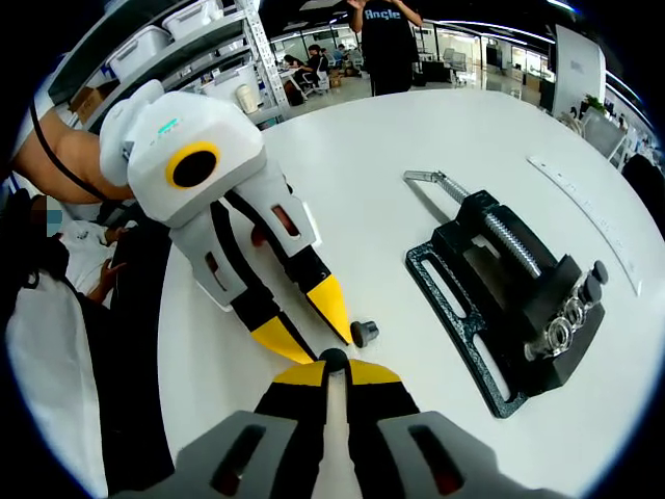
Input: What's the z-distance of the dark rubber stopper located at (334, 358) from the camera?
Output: 12.6 centimeters
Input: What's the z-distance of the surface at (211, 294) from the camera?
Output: 12.1 centimeters
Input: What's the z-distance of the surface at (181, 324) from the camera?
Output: 17.9 centimeters
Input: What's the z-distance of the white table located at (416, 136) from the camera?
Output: 29.9 centimeters
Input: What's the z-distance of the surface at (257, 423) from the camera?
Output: 4.8 centimeters
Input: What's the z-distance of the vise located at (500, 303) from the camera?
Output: 11.1 centimeters
